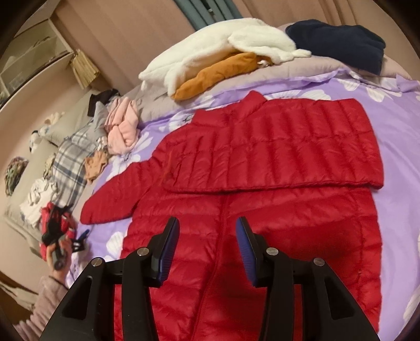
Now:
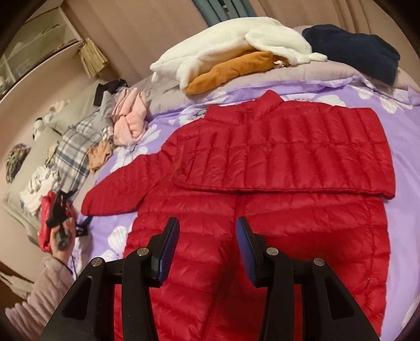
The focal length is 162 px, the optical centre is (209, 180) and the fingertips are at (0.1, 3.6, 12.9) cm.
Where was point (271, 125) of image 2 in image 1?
[253, 125]
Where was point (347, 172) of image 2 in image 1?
[330, 165]
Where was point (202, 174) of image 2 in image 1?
[188, 178]
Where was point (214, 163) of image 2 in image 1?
[199, 165]
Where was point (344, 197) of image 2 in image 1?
[327, 190]
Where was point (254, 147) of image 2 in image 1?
[236, 147]
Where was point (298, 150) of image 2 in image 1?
[279, 147]
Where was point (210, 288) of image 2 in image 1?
[197, 285]
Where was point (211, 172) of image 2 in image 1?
[196, 174]
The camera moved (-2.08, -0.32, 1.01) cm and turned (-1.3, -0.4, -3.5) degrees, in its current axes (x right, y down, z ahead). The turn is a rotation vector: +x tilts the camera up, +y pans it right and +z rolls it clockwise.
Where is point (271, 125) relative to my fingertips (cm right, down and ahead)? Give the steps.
Same point in image 1: (253, 125)
Lens distortion: too large to triangulate
Estimated depth ~ 25.2 cm
Right of the camera ~ 10.5 cm
Down from the camera ~ -9.4 cm
Offset = (right, down, depth) - fingertips = (10.5, -9.4, 25.2) - (0.1, 3.6, 12.9) = (10.4, -13.0, 12.3) cm
Between the fingers? no
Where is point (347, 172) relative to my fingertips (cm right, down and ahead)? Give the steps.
Same point in image 1: (330, 165)
Lens distortion: too large to triangulate
Estimated depth ~ 14.3 cm
Right of the camera ~ 16.8 cm
Down from the camera ~ -0.9 cm
Offset = (right, down, depth) - fingertips = (16.8, -0.9, 14.3) - (0.1, 3.6, 12.9) = (16.7, -4.5, 1.4) cm
Between the fingers? no
